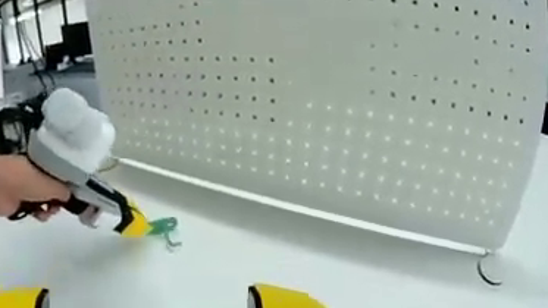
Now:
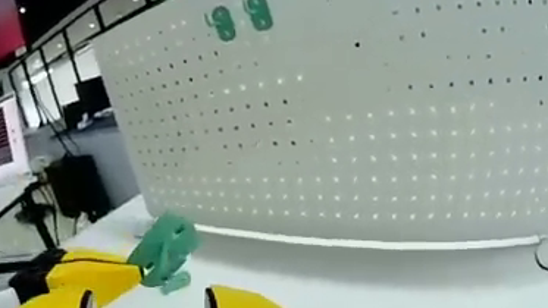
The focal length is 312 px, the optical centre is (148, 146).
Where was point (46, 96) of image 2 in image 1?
[31, 33]
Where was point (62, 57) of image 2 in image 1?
[53, 0]
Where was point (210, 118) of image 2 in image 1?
[181, 64]
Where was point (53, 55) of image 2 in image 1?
out of view
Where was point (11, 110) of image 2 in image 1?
out of view
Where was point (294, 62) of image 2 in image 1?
[267, 24]
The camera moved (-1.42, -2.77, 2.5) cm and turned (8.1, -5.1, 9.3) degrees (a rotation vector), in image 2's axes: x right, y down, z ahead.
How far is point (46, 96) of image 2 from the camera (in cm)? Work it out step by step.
Match in image 1: (31, 33)
Lens distortion: too large to triangulate
Estimated depth ≈ 572.8 cm
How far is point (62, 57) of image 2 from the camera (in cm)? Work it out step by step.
Match in image 1: (53, 0)
Lens distortion: too large to triangulate
Estimated depth ≈ 532.7 cm
